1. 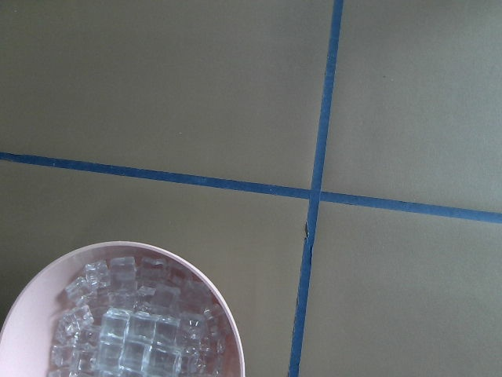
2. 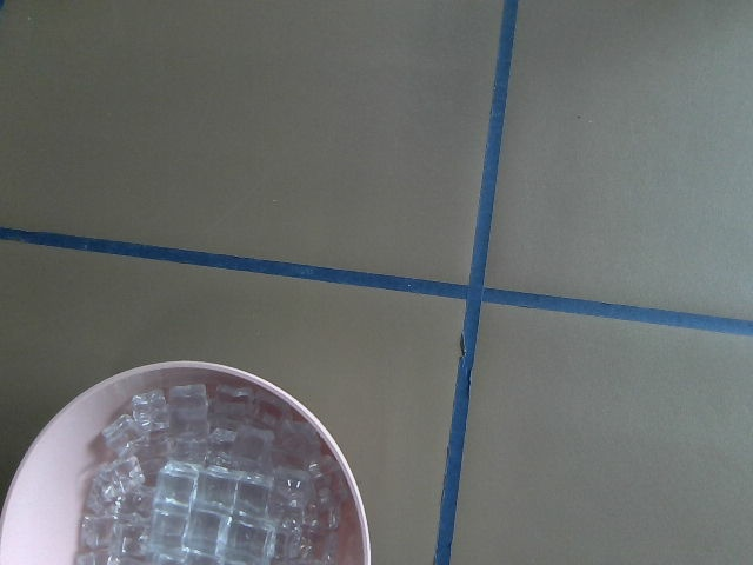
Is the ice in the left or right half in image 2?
left

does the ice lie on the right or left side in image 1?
left

